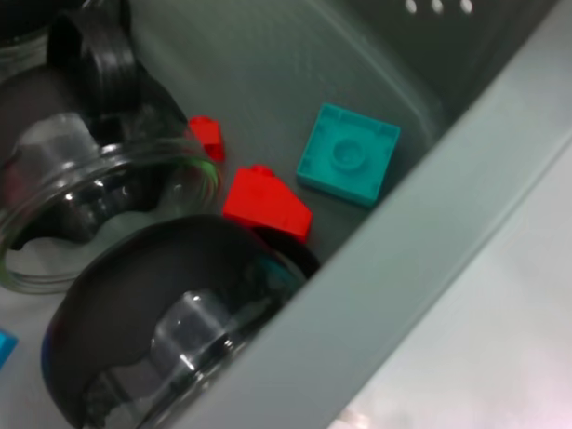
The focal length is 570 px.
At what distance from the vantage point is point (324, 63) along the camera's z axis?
0.240 m

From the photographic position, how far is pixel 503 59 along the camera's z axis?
0.616 feet

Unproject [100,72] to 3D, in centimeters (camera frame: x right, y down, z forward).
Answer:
(-4.4, -3.4, 13.7)

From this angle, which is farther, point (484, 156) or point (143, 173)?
point (143, 173)

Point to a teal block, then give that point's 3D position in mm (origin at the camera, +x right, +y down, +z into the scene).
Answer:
(350, 154), at (25, -24, 221)

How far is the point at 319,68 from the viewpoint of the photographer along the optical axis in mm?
239

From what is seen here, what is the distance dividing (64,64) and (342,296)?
134 mm

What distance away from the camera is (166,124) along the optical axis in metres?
0.170

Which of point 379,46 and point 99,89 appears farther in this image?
point 379,46

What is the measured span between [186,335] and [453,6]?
0.140 meters

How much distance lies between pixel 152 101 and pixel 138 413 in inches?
3.49

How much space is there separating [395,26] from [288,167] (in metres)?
0.069

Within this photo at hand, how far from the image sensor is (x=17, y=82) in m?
0.159

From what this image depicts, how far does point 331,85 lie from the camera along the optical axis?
23.7 cm

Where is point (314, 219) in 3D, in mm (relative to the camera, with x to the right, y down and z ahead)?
(11, 2, 220)

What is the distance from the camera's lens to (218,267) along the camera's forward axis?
14.6 centimetres

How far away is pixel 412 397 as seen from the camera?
20.3cm

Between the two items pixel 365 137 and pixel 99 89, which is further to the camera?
pixel 365 137
